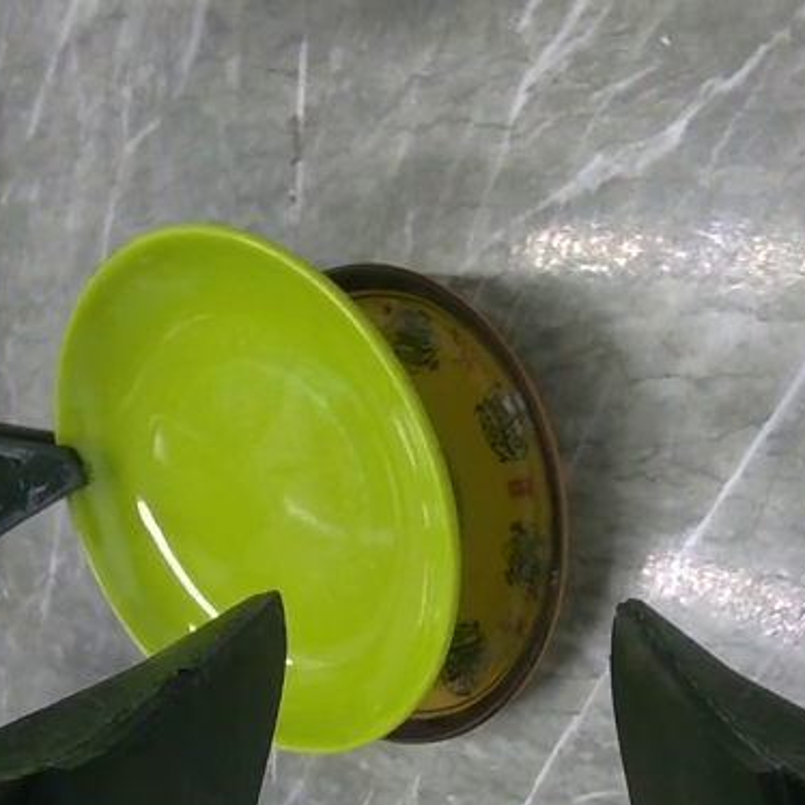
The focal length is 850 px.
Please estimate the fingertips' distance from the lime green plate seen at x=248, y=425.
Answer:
12.6 cm
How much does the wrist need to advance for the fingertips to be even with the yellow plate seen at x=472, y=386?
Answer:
10.8 cm
